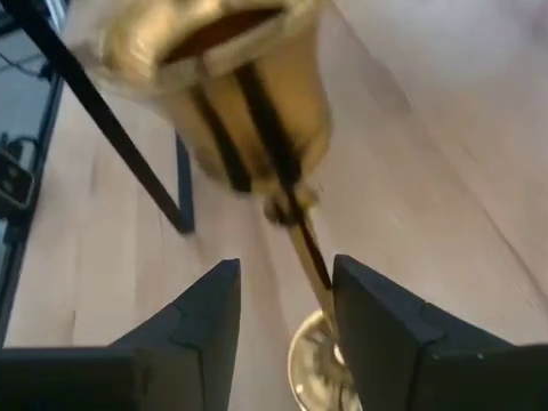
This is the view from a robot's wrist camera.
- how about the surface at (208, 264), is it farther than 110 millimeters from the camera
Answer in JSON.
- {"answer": true}
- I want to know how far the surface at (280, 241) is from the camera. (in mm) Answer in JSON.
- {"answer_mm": 252}
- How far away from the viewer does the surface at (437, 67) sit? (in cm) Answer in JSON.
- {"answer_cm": 31.3}
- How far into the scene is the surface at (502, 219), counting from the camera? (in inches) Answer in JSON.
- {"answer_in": 9.0}
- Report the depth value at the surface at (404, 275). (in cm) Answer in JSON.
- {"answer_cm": 22.1}
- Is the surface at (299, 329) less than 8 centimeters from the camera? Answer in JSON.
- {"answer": false}
